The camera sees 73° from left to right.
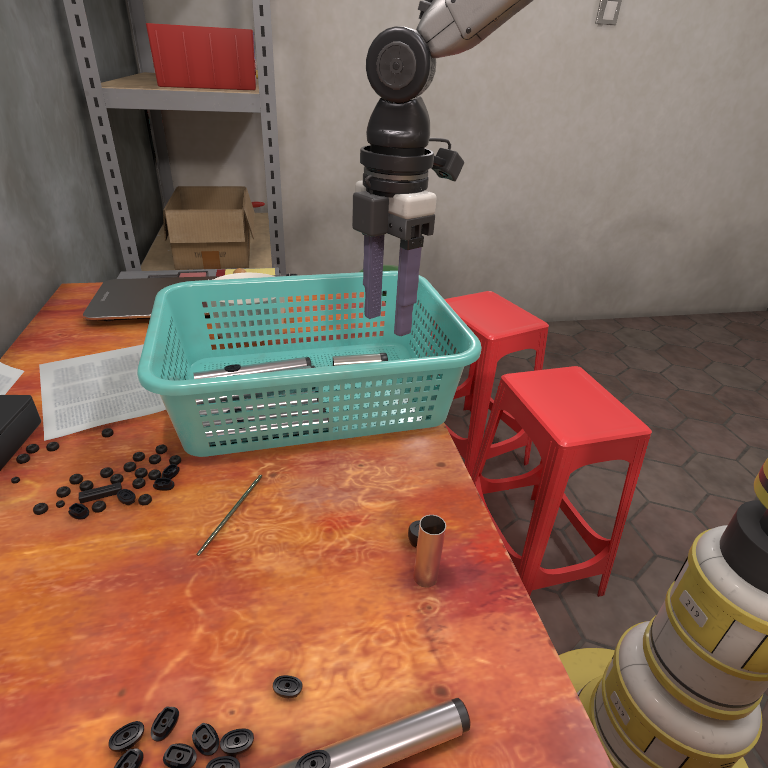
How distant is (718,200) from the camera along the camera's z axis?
246.3 cm

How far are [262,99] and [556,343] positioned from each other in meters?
1.716

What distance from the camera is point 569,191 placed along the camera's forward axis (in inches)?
90.12

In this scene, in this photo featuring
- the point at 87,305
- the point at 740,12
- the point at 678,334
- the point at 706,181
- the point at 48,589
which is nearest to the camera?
the point at 48,589

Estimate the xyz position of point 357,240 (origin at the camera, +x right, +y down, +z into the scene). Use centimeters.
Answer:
(-11.4, -61.6, 221.7)

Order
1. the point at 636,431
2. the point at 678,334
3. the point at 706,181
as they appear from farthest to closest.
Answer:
the point at 678,334
the point at 706,181
the point at 636,431

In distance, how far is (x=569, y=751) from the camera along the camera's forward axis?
36.3 centimetres

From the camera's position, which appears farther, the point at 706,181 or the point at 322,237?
the point at 706,181

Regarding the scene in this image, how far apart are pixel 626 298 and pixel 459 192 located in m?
1.109

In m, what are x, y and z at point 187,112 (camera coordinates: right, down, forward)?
(-0.701, -0.969, 1.842)

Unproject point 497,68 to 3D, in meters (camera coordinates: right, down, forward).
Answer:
(0.432, -1.201, 1.965)

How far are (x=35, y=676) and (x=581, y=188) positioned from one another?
8.110ft

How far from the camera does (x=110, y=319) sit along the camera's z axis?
34.20 inches

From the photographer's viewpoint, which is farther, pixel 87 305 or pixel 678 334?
pixel 678 334

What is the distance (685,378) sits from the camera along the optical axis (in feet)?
7.307

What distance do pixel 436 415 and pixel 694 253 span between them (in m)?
2.551

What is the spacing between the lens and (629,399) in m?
2.067

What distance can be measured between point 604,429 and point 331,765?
2.901ft

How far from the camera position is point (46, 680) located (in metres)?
0.386

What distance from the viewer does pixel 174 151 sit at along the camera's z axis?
6.231 ft

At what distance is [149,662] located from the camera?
401 mm

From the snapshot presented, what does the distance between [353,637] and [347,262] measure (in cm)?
198.4

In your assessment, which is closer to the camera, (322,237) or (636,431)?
(636,431)
